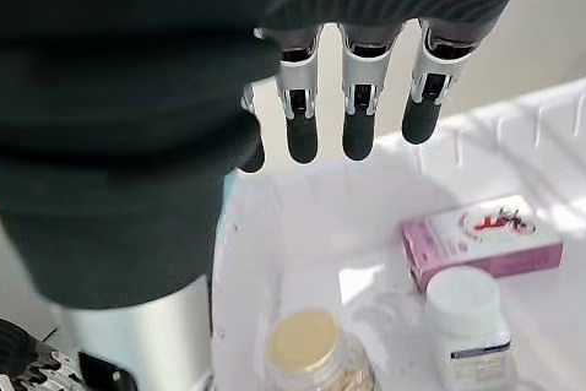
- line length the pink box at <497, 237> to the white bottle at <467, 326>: 124 mm.
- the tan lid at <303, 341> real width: 34 mm.
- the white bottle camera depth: 195 mm.
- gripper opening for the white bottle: 39 mm.
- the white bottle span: 73 mm.
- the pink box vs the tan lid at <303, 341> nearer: The tan lid.
